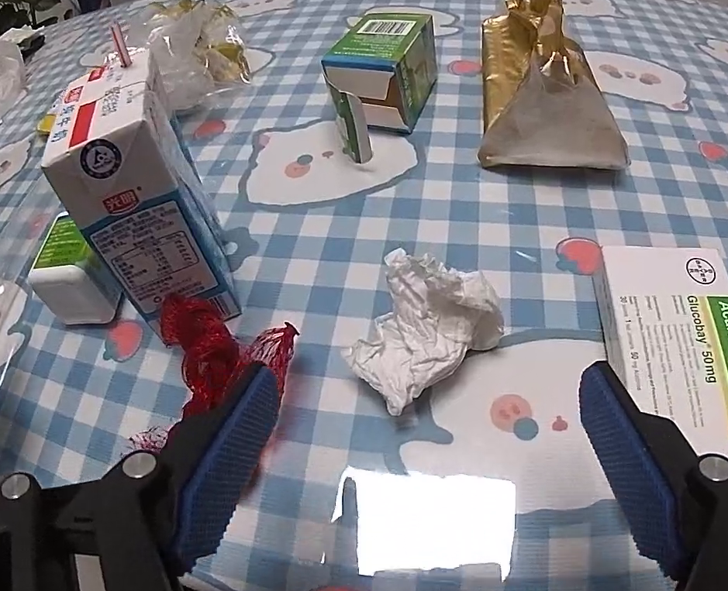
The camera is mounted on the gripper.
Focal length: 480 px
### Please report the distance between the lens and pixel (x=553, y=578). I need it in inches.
5 in, roughly.

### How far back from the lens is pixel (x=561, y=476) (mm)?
Pixel (x=561, y=476) sits about 155 mm away.

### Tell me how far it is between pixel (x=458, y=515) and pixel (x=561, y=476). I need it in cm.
Close to 4 cm.

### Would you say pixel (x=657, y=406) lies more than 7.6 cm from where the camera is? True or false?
true

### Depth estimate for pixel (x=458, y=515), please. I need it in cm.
15 cm, roughly.

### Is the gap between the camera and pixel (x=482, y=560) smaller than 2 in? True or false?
false

